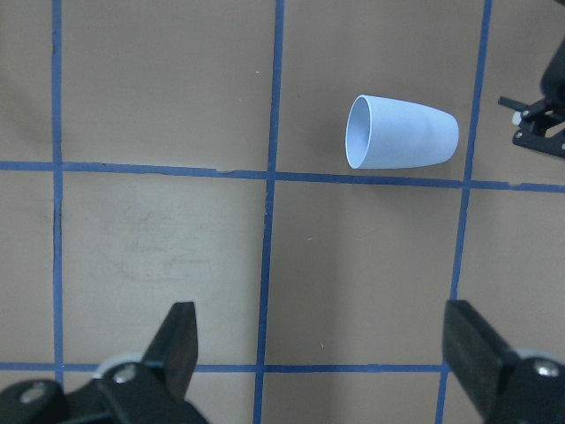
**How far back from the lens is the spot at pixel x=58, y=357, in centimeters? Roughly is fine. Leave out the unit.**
49

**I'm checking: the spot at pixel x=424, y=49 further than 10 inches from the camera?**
yes

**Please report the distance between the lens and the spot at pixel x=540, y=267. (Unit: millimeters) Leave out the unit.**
527

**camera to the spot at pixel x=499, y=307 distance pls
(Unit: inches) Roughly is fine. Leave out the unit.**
21

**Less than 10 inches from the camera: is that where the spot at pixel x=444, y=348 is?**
yes

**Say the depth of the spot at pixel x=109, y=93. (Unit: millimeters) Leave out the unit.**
454

